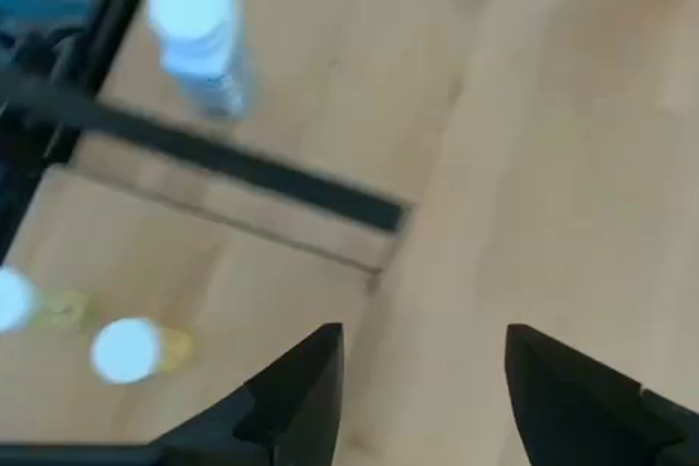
Does the end effector need a leftward or rightward shift to align with the white-capped bottle at column 197, row 24? Tell me briefly. From what I can see, left.
From the wrist camera, does the white cap at column 127, row 347 show up left or right of the gripper? Tell me briefly. Hmm, left.
How far does the TCP still need to travel forward to reach the level of the white cap at column 127, row 347? No need to be exact. Tell me briefly. I'd say 8 cm.
What forward advance puts the fingertips level with the white-capped bottle at column 197, row 24? No need to be exact. Tell me briefly. 18 cm or so.
Using the camera on the wrist, should the hand be nudged up or down to point right at the white-capped bottle at column 197, row 24? Tell me briefly. Up, in the camera frame.
